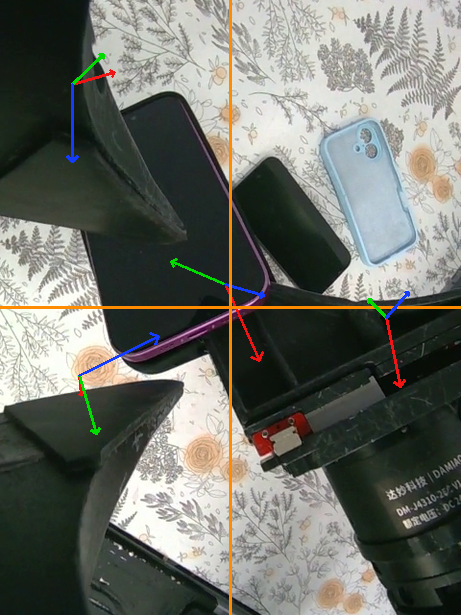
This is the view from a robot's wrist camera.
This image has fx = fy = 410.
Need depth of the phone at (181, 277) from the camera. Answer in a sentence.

The image puts the phone at (181, 277) at a depth of 17cm.

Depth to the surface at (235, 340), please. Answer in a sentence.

The surface at (235, 340) has a depth from the camera of 17cm.

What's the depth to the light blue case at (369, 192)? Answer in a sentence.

From the viewpoint of this photo, the light blue case at (369, 192) is 46cm away.

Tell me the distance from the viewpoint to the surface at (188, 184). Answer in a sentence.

From where the picture was taken, the surface at (188, 184) is about 19cm away.

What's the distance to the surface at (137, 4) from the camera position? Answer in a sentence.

The camera's distance to the surface at (137, 4) comes out to 37cm.

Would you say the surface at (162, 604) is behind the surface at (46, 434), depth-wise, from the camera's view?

Yes.

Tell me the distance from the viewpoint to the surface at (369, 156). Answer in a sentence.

Relative to the camera, the surface at (369, 156) sits at a depth of 46cm.

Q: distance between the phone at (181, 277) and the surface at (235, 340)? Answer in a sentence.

The surface at (235, 340) lies at a distance from the phone at (181, 277) of about 3cm.

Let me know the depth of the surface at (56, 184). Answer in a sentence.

The surface at (56, 184) sits 9cm from the camera.

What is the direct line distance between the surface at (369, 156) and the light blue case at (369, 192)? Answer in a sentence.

The real-world distance between the surface at (369, 156) and the light blue case at (369, 192) is approximately 4cm.

